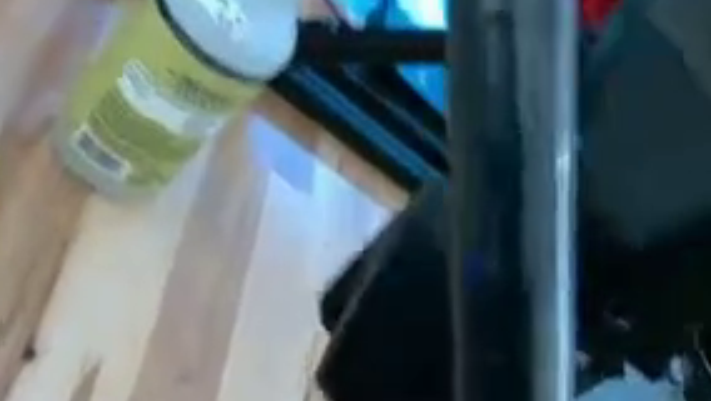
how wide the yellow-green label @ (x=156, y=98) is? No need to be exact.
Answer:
6 cm.
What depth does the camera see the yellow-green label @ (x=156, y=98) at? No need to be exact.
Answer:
37 cm.
